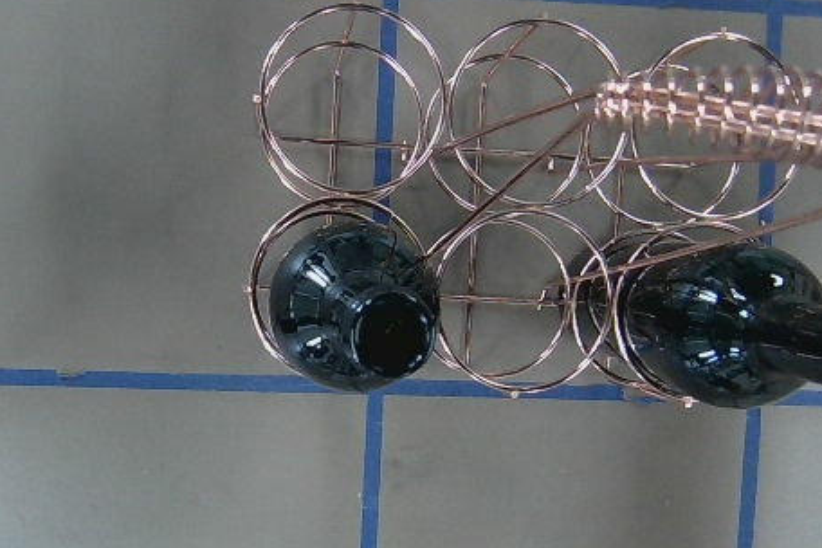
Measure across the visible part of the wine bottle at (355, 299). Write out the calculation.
Physical span ~ 6.9 cm
Opposite edges: (355, 222), (355, 390)
Span in the image = 390 - 222 = 168 px
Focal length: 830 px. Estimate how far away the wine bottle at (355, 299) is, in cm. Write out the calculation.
Distance from the camera = focal length * physical span / span in the image = 830 * 6.9 / 168 = 34.1 cm
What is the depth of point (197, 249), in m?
0.490
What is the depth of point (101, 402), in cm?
49.2
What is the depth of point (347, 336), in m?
0.250
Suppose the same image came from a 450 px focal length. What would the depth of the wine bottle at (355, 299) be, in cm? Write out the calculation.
Distance from the camera = focal length * physical span / span in the image = 450 * 6.9 / 168 = 18.5 cm
